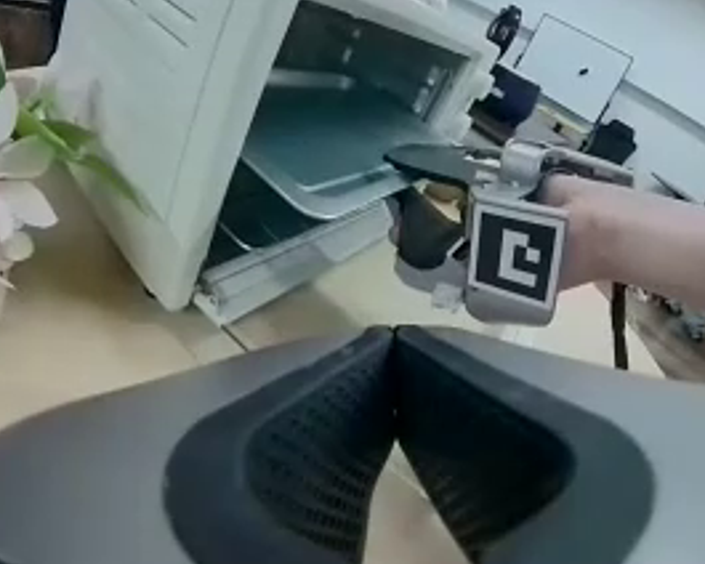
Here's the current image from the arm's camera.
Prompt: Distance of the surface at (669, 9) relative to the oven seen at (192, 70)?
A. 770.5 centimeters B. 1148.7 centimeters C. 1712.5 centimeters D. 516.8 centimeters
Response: D

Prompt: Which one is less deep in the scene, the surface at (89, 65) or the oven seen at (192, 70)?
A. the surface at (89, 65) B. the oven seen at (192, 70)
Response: B

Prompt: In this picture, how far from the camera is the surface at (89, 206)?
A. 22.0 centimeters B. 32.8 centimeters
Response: B

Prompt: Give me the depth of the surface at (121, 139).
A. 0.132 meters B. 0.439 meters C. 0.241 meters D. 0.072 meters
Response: C

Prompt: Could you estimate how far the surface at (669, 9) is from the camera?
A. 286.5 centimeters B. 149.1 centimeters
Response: A

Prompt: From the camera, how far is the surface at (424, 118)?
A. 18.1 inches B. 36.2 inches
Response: A

